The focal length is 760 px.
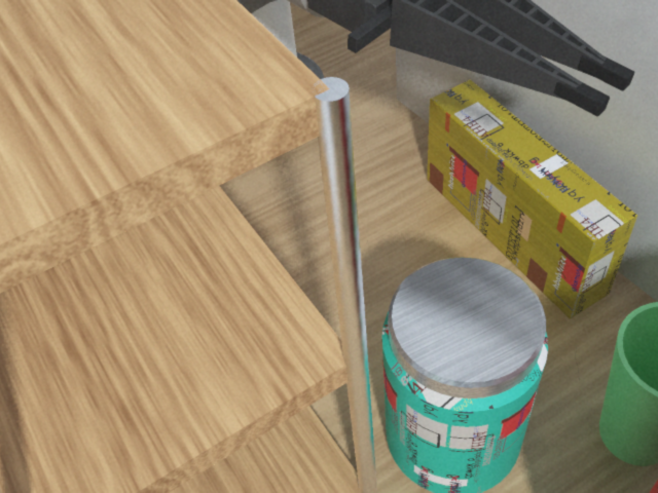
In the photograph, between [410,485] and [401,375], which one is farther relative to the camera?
[410,485]

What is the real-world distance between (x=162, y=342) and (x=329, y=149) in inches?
6.42

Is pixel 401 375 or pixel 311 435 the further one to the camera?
pixel 311 435

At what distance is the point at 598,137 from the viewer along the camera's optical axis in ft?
1.684

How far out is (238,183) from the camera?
659 millimetres

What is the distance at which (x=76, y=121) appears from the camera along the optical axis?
222 mm

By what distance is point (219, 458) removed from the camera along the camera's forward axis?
1.090ft

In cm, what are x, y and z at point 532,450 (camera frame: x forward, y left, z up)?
(48.6, -13.1, -13.2)

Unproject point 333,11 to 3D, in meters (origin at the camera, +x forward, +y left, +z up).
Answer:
(0.383, -0.002, 0.119)

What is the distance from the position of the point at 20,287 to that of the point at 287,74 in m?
0.223

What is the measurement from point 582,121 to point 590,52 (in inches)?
6.99

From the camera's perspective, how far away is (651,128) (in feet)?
1.544

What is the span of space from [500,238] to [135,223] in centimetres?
41.0

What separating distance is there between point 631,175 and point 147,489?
1.211 feet

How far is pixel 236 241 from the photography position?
0.393 m

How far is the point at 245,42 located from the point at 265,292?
15.7 centimetres

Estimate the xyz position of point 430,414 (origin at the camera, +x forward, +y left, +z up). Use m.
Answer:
(0.391, -0.052, -0.087)

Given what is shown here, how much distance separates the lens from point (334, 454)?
479 millimetres

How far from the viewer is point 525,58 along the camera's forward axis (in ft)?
1.144

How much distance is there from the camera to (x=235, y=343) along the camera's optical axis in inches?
13.91
